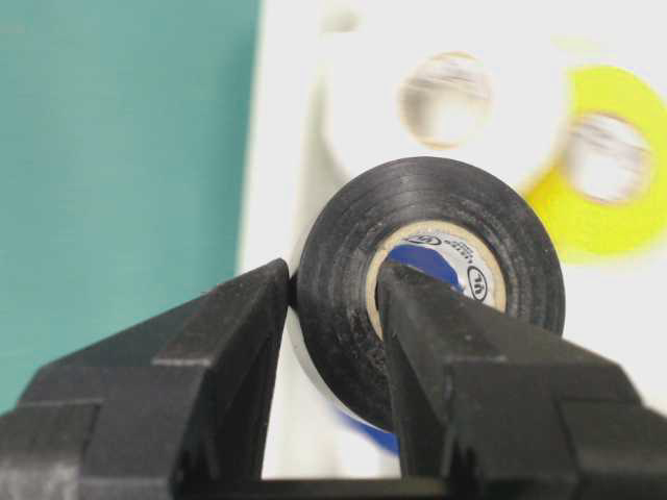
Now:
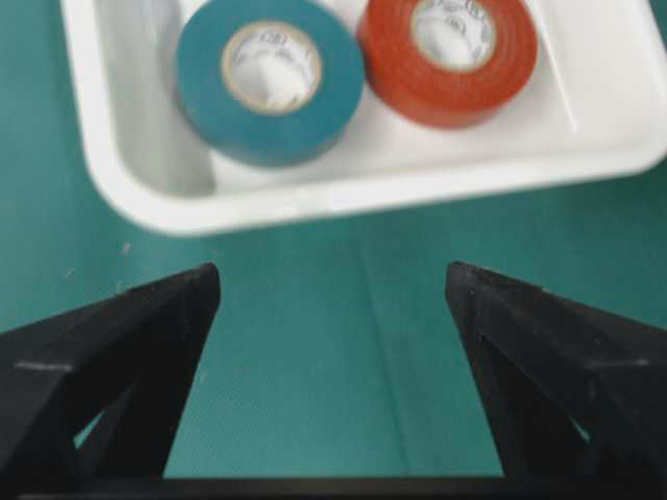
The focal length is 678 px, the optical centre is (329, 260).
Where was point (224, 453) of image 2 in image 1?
out of view
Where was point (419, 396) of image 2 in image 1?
out of view
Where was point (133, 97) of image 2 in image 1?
out of view
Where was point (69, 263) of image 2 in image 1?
out of view
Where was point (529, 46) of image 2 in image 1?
out of view
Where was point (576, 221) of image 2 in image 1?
out of view
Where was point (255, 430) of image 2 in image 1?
out of view
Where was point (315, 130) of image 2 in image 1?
out of view
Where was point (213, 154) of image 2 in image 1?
out of view
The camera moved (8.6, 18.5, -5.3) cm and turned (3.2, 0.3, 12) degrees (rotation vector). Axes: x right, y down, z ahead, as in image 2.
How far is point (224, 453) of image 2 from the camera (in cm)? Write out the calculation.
In image 1: out of view, so can't triangulate
Depth ≈ 24.1 cm
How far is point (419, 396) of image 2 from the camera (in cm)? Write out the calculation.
In image 1: out of view, so can't triangulate
Depth ≈ 26.0 cm
